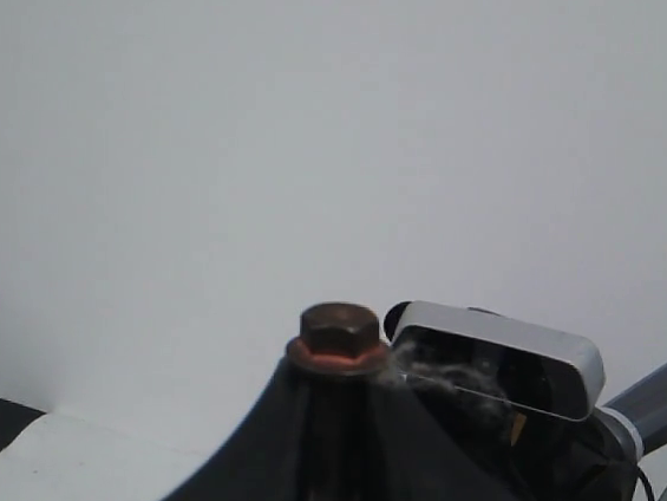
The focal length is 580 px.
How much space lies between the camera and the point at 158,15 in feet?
1.855

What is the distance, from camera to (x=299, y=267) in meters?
0.634

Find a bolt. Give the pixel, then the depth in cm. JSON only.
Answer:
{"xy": [340, 331], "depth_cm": 10.3}

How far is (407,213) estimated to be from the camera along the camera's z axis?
591 mm

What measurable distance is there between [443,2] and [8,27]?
1.448ft

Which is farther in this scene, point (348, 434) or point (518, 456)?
point (518, 456)

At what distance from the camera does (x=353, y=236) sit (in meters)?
0.610

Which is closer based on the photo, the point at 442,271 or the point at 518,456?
the point at 518,456

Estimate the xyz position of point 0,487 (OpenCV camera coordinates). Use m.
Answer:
(-0.356, 0.253, 0.629)

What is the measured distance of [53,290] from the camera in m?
0.698

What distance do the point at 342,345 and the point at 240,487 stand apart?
0.118ft

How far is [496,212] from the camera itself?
1.884 feet

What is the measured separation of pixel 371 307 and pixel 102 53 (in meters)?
0.384

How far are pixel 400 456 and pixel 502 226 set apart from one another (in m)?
0.524

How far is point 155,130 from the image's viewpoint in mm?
608

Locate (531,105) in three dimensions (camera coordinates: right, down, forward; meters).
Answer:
(0.181, -0.132, 0.535)

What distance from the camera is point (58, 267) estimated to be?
2.252 feet
